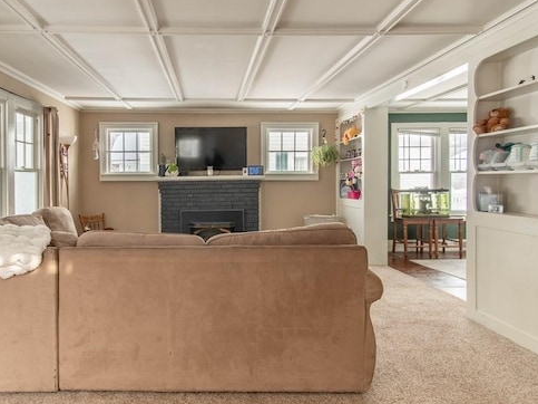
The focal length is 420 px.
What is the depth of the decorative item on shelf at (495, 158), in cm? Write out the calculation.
Edge pixels: (478, 156), (509, 156)
True size ≈ 24.8 cm
Size in the image = 509 - 478 = 31 px
Depth = focal length · true size / size in the image = 420 · 24.8 / 31 = 336.0 cm
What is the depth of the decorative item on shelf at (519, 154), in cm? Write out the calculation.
Edge pixels: (518, 143), (518, 169)
True size ≈ 19.7 cm
Size in the image = 169 - 143 = 26 px
Depth = focal length · true size / size in the image = 420 · 19.7 / 26 = 318.2 cm
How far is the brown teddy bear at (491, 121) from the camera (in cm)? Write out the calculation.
Edge pixels: (473, 126), (510, 119)
True size ≈ 30.2 cm
Size in the image = √((510 - 473)² + (126 - 119)²) = 38 px
Depth = focal length · true size / size in the image = 420 · 30.2 / 38 = 333.8 cm
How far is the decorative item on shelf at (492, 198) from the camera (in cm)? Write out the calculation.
Edge pixels: (476, 199), (503, 199)
True size ≈ 21.8 cm
Size in the image = 503 - 476 = 27 px
Depth = focal length · true size / size in the image = 420 · 21.8 / 27 = 339.1 cm
